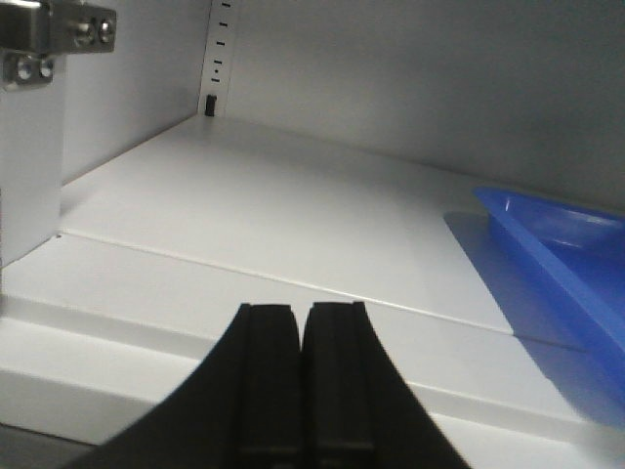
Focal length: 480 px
Q: If you stretched a string from the surface at <254, 174> straight to the surface at <105, 217>, how long would it be? In mm, please.
A: Best guess: 149 mm.
Q: So how far is the surface at <508, 204> from the surface at <311, 218>? In mm, please.
A: They're about 156 mm apart.
Q: Say the depth of the surface at <577, 96>. In mm, please.
A: Its depth is about 535 mm.
Q: How far would I have to move to get from the surface at <376, 120> to the surface at <577, 96> in a straight line? In mm, please.
A: About 220 mm apart.
Q: For this photo, is the surface at <105, 217> or the surface at <508, 204> closer to the camera?
A: The surface at <105, 217>, it seems.
